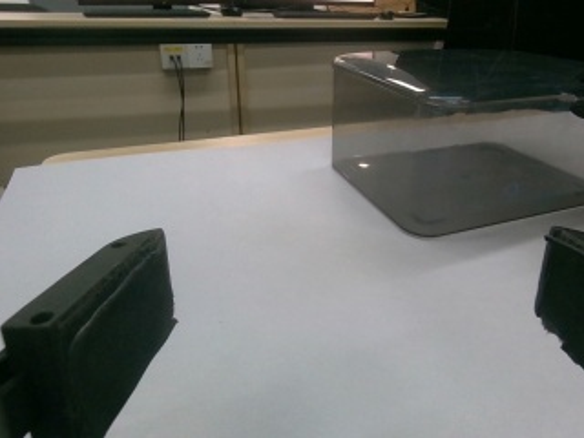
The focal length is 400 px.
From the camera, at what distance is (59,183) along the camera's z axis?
0.371m

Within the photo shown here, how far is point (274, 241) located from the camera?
284 mm

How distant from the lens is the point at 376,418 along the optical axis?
6.52 inches

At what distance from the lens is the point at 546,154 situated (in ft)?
0.913

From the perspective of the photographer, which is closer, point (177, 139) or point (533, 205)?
point (533, 205)

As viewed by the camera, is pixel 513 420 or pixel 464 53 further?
pixel 464 53

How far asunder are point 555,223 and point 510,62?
14.5 cm

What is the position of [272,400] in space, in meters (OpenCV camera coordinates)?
(-0.008, 0.080, 0.175)

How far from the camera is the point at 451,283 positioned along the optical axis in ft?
0.787

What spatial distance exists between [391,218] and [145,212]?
19.5 centimetres

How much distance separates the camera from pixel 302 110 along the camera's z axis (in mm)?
1652

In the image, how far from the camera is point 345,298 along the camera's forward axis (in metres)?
0.231

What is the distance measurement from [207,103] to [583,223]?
1370mm

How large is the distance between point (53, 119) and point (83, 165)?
1.124 m

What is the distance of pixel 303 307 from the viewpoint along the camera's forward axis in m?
0.225

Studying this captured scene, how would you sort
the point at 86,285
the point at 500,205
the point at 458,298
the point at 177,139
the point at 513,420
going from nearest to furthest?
1. the point at 86,285
2. the point at 513,420
3. the point at 458,298
4. the point at 500,205
5. the point at 177,139

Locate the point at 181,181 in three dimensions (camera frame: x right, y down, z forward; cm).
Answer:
(-10.1, -3.4, 37.1)

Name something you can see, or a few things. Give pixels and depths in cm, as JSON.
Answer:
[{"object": "box", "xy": [475, 156], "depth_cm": 25.9}]
